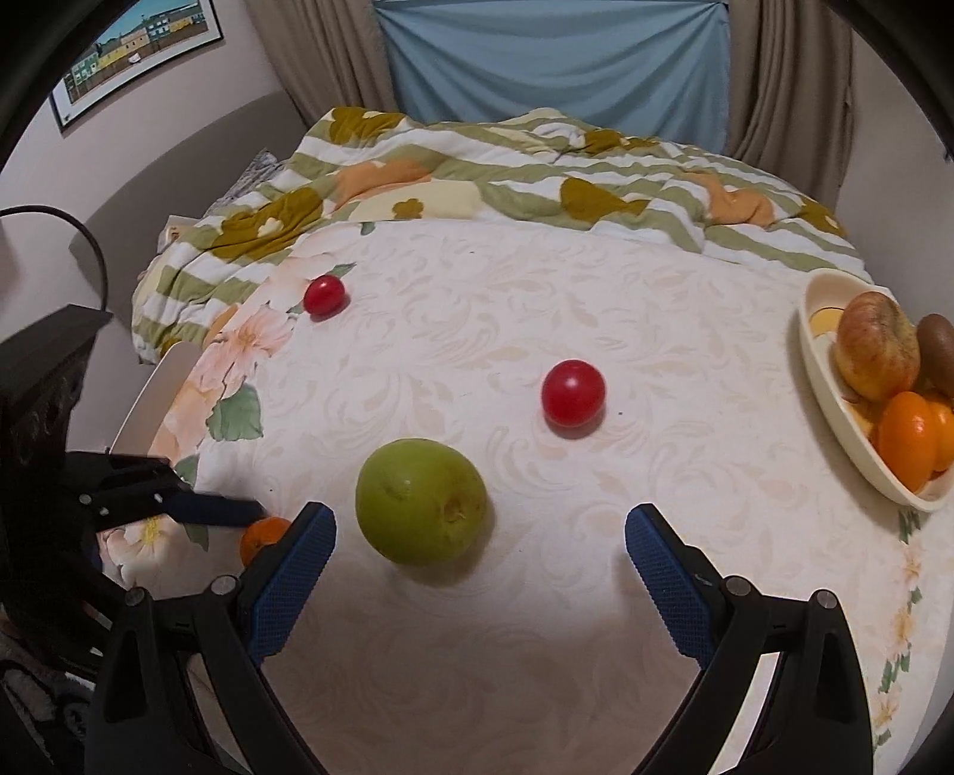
the green apple, width
(Unit: millimetres) 53 millimetres wide.
Which of the green apple and the green-striped floral duvet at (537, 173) is the camera farther from? That would be the green-striped floral duvet.
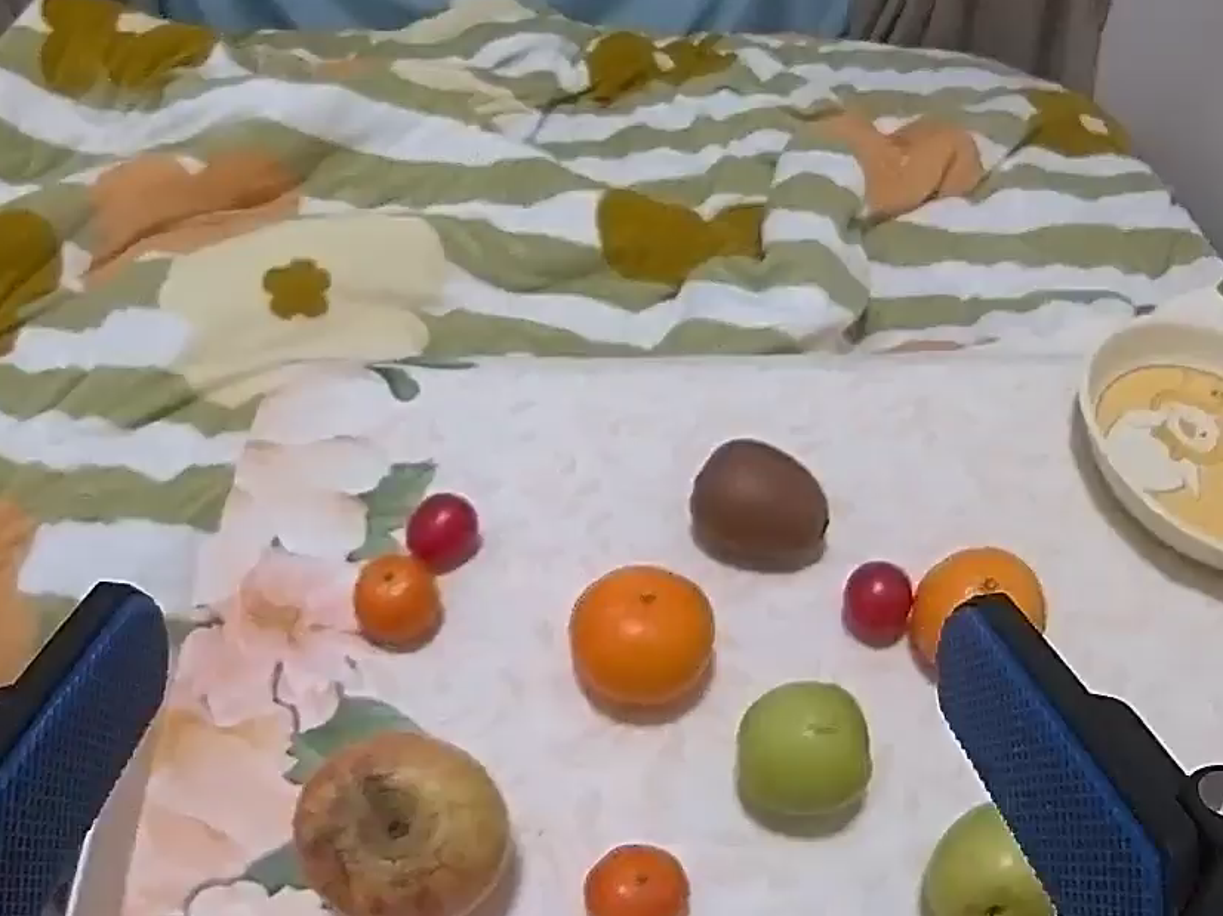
the brown kiwi, width
(Unit: millimetres) 65 millimetres wide.
Which of the green striped flowered quilt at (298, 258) and the brown kiwi is the camera farther from? That would be the green striped flowered quilt.
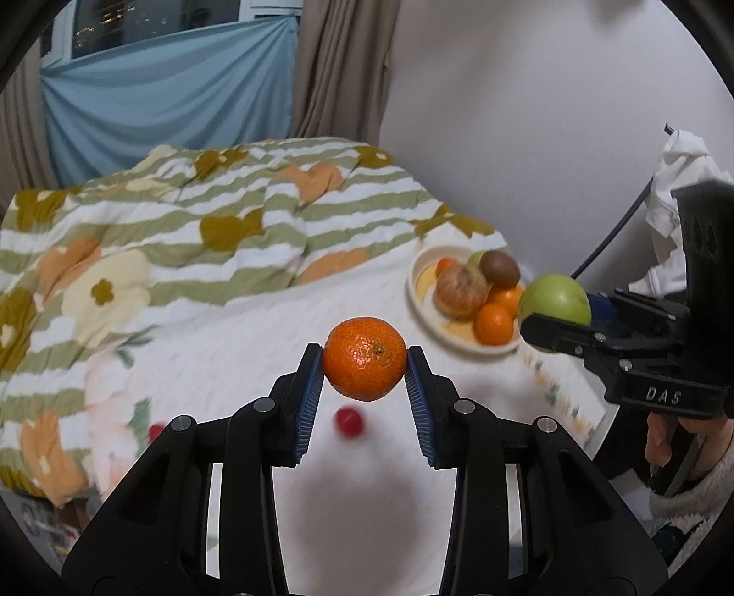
the mandarin, width
(Unit: millimetres) 34 millimetres wide.
Which of the mandarin and the table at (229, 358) is the camera farther from? That would be the table.
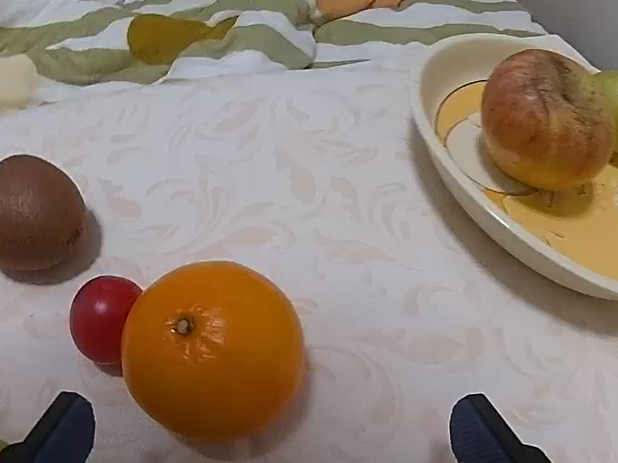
the orange, width
(Unit: millimetres) 56 millimetres wide.
Which of the tomato and the orange is the camera farther from? That would be the tomato.
